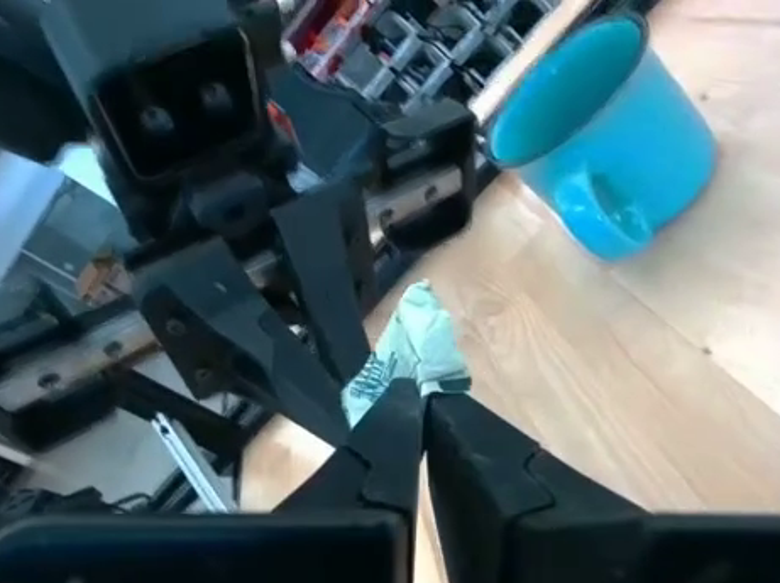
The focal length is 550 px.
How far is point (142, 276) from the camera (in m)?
0.148
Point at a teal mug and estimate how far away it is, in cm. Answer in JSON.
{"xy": [601, 134], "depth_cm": 28.4}
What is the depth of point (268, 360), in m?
0.146
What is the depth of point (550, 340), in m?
0.354
